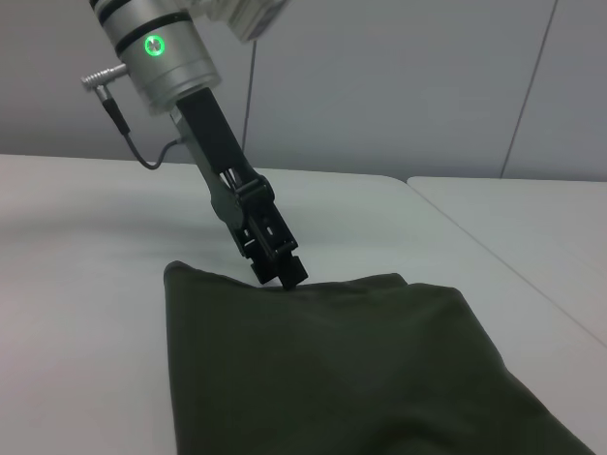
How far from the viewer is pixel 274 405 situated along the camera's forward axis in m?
0.348

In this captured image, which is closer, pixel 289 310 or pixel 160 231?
pixel 289 310

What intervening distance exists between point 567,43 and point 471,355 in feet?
1.943

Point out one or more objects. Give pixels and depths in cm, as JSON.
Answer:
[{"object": "hem", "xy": [296, 293], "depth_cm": 47.3}]

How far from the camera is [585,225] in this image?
0.752 m

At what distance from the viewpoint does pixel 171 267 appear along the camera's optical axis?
477 mm

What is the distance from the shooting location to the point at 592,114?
0.899m

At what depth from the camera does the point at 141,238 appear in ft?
1.741

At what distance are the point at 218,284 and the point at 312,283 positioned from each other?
88 millimetres

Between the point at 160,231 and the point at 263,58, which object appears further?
the point at 263,58

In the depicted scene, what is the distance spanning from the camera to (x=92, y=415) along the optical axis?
33.2cm

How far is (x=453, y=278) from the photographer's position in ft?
1.835

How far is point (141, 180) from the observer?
65.4 cm

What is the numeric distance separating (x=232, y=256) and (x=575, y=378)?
0.962ft

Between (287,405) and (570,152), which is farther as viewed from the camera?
(570,152)

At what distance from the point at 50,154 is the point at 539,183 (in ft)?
2.255

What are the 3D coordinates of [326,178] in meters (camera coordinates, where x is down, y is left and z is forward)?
(-0.064, -0.030, 0.764)

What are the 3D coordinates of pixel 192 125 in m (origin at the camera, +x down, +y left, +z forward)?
(-0.073, 0.079, 0.420)
